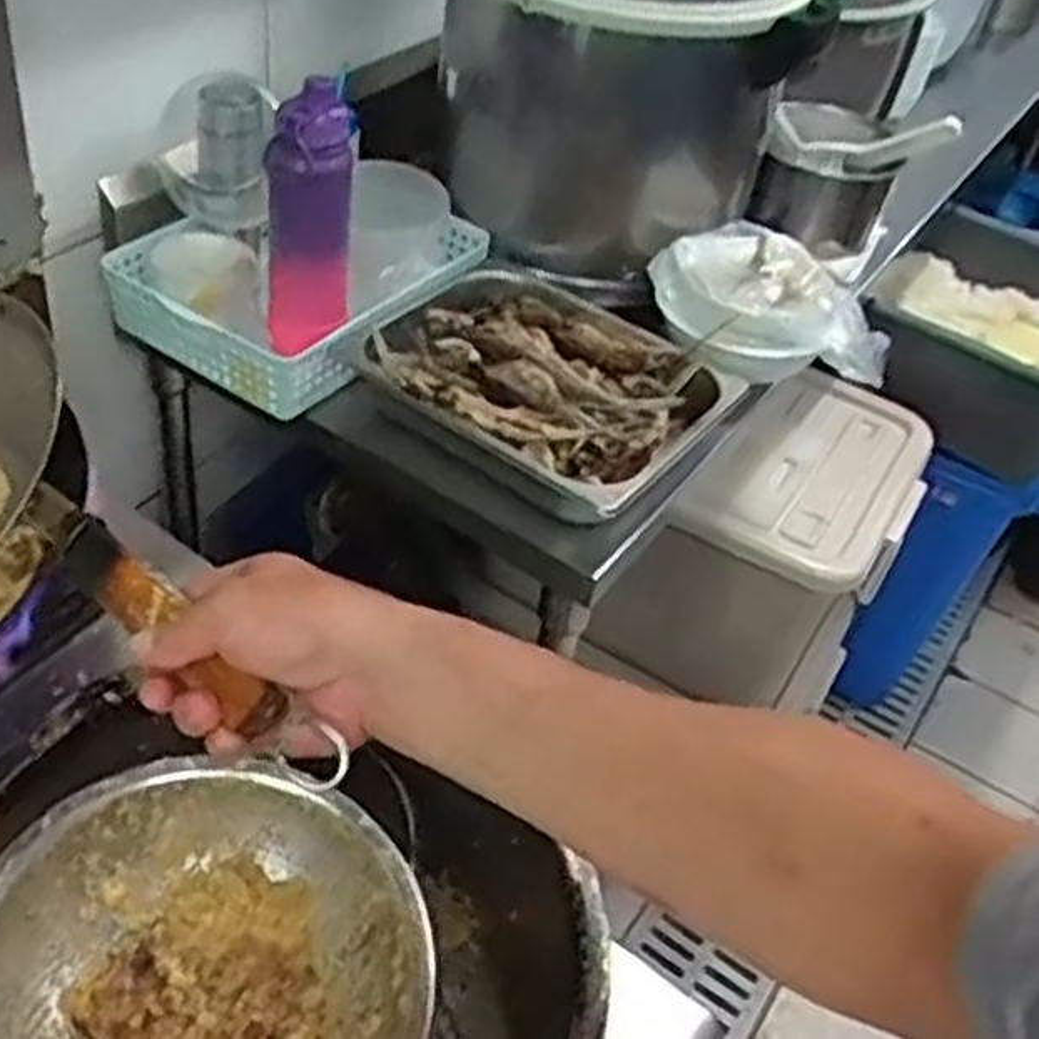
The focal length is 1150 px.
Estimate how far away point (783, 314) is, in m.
1.151
